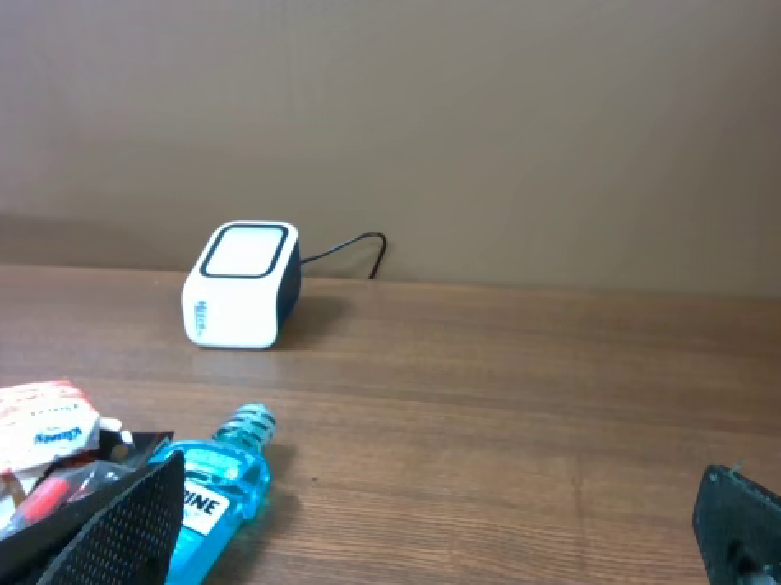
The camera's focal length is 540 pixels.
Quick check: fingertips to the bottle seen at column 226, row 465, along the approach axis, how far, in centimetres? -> Close to 16.3 cm.
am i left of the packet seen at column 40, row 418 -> Nope.
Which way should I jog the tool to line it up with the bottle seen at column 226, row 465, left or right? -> Left!
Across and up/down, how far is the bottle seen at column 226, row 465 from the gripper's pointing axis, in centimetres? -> It's 12.3 cm left and 14.5 cm down.
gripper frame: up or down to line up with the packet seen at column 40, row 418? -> Shift down.
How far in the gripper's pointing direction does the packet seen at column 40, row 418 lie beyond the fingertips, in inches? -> The packet seen at column 40, row 418: 7.4 in.
